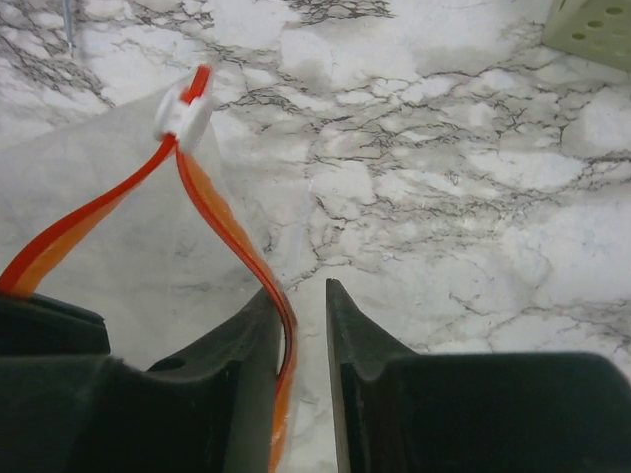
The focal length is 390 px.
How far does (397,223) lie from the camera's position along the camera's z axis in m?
0.265

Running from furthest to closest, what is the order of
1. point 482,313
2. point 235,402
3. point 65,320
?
1. point 482,313
2. point 65,320
3. point 235,402

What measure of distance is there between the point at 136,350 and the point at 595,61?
0.368 metres

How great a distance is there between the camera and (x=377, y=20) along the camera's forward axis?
26.3cm

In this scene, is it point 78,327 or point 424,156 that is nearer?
point 78,327

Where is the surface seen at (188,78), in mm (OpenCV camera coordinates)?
(-87, -109, 270)

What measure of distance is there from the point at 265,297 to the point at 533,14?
267mm

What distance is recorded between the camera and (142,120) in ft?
0.892

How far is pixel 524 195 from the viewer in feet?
0.854

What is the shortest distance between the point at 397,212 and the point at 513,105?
105 millimetres

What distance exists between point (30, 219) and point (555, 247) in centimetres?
36.4

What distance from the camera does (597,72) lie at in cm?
25.7

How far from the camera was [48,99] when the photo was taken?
275 millimetres

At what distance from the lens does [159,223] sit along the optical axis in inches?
10.73

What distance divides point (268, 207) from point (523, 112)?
18.3 centimetres

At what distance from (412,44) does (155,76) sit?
0.177 meters

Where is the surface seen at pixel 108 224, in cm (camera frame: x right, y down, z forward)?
(-14.5, -0.8, 27.4)

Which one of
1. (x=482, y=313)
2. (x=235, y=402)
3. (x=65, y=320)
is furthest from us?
(x=482, y=313)

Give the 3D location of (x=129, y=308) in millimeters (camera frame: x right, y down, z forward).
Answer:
(-130, 50, 274)

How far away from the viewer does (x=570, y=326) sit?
260mm

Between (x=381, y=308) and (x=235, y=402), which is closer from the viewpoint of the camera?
(x=235, y=402)

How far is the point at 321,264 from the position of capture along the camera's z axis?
0.267 metres
